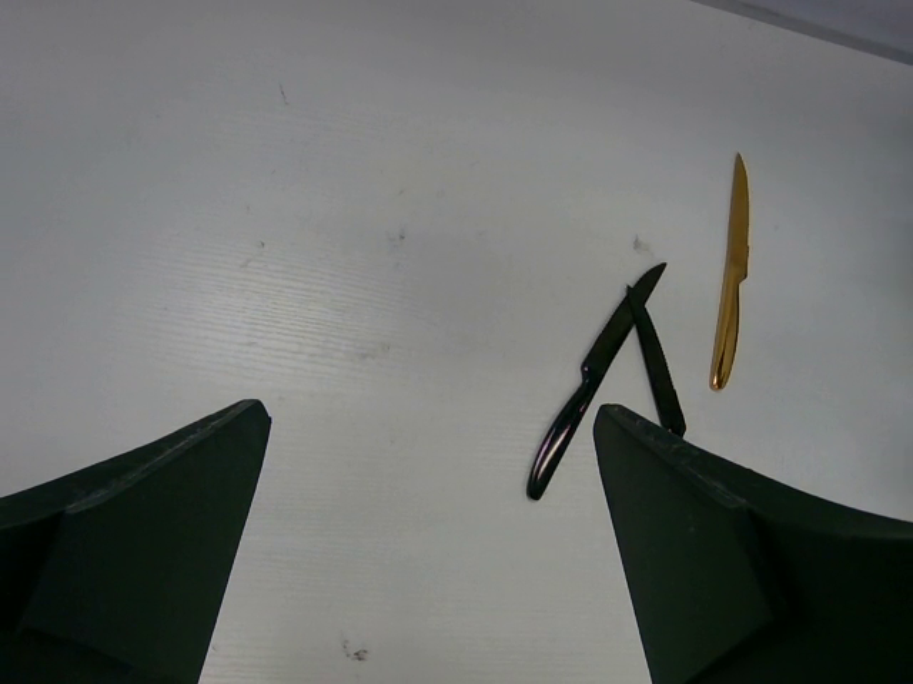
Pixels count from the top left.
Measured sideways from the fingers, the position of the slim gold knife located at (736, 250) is 243 mm right.
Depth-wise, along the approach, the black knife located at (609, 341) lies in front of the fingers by 188 mm.
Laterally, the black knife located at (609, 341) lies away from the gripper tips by 122 mm right.
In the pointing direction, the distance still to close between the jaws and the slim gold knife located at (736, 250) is 279 mm.
